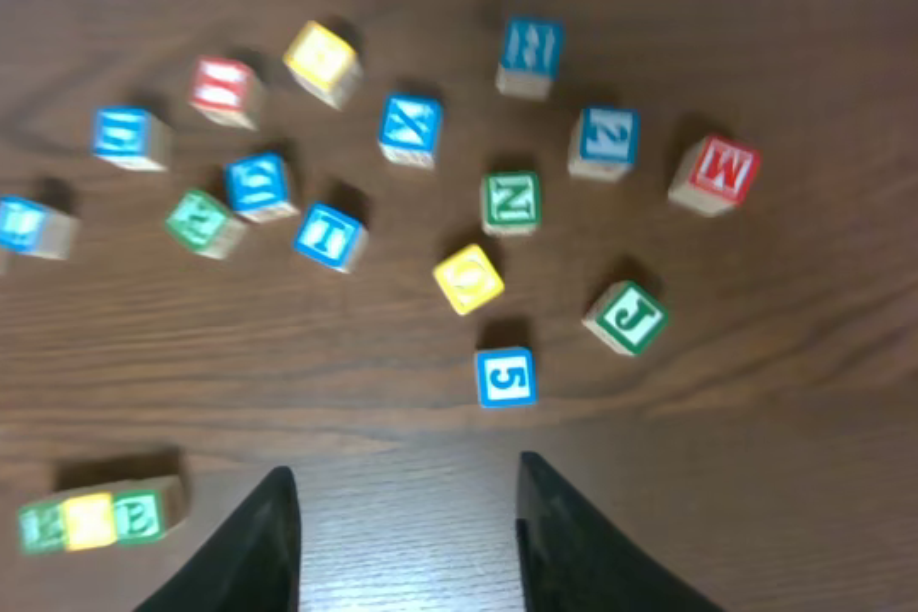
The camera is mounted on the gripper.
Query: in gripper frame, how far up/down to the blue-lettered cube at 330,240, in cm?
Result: down: 2.8
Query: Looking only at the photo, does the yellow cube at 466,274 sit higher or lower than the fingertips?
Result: higher
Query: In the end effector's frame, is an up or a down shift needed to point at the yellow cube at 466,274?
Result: down
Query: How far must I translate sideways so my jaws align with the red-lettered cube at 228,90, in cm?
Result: left: 9.9
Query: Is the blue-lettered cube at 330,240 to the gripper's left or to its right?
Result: left
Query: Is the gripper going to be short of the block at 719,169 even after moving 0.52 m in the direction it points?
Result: no
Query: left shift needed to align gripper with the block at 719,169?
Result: no
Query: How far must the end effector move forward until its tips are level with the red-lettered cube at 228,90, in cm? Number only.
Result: 28.0
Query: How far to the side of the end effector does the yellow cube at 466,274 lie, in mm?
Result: right: 41
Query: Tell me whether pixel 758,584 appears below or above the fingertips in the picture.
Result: below
